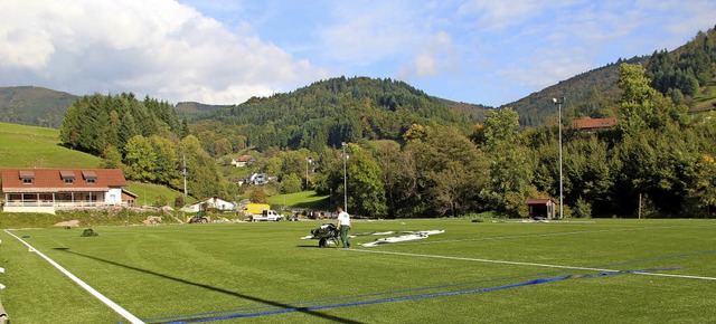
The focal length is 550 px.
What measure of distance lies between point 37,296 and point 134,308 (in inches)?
127

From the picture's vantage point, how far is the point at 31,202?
78688 millimetres

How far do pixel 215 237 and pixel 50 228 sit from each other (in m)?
37.5

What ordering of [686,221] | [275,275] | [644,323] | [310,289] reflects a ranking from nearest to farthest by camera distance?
[644,323], [310,289], [275,275], [686,221]

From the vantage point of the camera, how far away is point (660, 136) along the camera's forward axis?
6544 centimetres

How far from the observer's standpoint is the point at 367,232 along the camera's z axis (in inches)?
1371

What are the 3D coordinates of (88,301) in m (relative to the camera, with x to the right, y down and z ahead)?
(-5.30, 2.74, 10.91)

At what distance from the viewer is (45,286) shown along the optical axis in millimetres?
13180

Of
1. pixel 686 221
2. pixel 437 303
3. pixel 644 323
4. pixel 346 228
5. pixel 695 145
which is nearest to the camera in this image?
pixel 644 323

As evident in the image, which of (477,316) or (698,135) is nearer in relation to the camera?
(477,316)

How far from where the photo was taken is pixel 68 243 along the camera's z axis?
32.1 m

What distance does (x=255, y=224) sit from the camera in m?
67.5

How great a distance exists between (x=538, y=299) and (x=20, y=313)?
9.09 metres

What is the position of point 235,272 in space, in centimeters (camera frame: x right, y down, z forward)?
(-339, 305, 1533)

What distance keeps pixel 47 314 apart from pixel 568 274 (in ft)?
34.9

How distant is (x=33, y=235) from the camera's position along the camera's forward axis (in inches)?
1732

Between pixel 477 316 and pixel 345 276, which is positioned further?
pixel 345 276

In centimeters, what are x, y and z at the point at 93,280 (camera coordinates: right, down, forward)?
(-672, 303, 1408)

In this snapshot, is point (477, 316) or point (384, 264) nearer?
point (477, 316)

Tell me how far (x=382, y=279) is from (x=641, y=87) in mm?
71566

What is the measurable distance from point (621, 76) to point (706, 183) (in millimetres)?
25927

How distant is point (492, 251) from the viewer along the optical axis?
751 inches

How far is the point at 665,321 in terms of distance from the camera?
7.56 m
